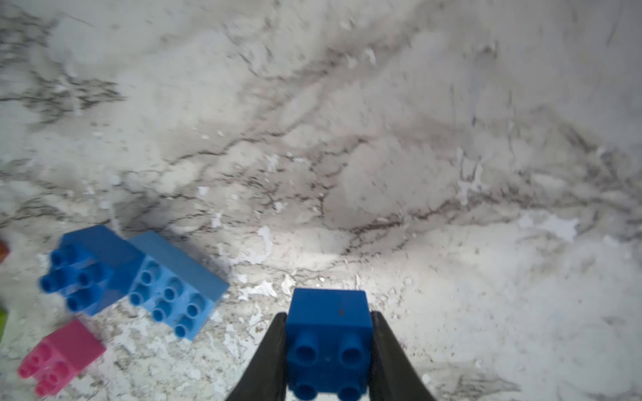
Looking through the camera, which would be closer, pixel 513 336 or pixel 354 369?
pixel 354 369

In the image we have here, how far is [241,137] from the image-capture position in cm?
13.6

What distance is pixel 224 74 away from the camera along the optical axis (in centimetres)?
13.2

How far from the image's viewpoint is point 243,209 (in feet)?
0.47

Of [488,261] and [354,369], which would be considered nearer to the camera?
[354,369]

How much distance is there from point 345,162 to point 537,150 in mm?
105

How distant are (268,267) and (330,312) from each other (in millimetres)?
80

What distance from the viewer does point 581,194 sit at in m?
0.12

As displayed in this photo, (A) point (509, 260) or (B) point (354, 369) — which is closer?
(B) point (354, 369)

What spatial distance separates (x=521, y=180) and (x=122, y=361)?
0.968ft

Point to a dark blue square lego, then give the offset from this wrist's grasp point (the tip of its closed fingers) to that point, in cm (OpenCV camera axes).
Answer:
(328,333), offset (0.1, -1.0, -2.2)

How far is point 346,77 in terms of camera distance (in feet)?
0.41

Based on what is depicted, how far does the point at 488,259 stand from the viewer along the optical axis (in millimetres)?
135

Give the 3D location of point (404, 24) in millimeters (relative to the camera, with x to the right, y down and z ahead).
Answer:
(44, -87, 120)

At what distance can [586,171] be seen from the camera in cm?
12.3

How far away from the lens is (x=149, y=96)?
0.450 feet

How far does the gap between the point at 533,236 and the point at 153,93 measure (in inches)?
9.44

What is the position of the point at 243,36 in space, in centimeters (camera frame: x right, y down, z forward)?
(-4.5, -8.6, 12.8)
